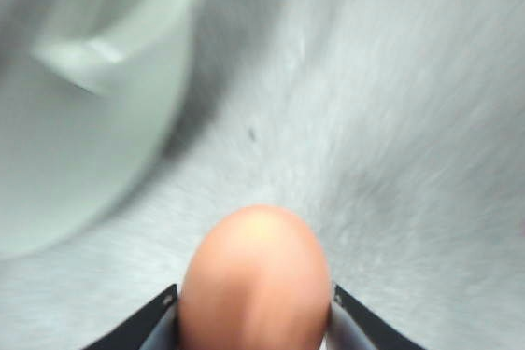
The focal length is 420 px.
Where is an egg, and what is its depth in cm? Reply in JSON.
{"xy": [252, 308], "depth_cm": 9.9}
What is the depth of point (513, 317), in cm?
22.0
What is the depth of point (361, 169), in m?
0.237
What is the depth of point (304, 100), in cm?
24.4
